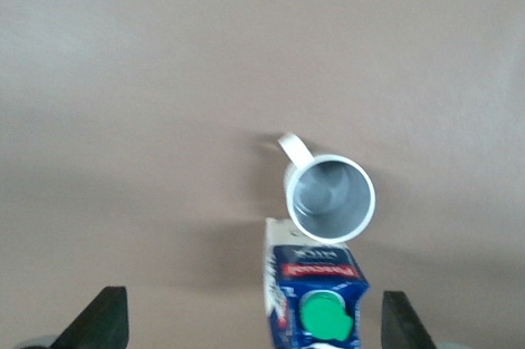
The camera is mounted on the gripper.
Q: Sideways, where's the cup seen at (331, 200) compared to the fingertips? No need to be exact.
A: 7 cm to the right to line up with the cup seen at (331, 200).
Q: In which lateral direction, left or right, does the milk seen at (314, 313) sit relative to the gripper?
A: Right, as far as I can tell.
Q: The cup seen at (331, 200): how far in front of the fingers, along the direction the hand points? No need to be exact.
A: 33 cm ahead.
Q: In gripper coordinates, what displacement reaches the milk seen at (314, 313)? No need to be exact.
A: Using the gripper's own axes, the move from the fingertips to the milk seen at (314, 313) is 3 cm to the right, 7 cm down and 14 cm forward.
